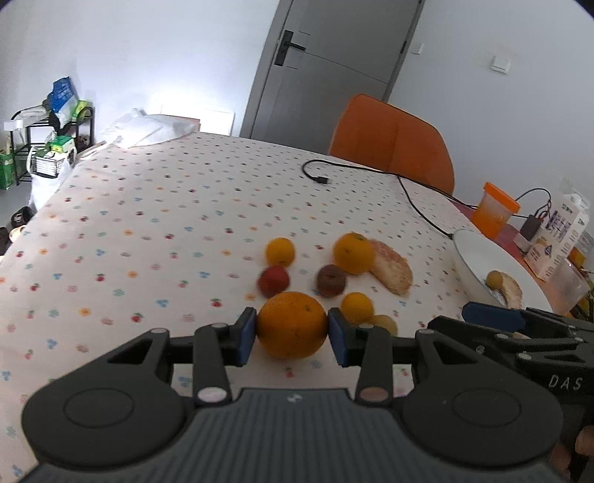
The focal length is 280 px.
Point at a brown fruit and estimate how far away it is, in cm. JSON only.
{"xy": [331, 281], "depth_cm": 21.3}
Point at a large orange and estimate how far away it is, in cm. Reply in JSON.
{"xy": [291, 325], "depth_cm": 12.8}
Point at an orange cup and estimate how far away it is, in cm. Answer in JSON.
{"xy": [494, 210], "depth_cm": 47.8}
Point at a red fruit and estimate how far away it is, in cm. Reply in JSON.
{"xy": [274, 281], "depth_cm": 19.2}
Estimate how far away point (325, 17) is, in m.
1.201
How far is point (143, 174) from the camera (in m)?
0.287
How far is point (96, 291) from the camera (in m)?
0.152
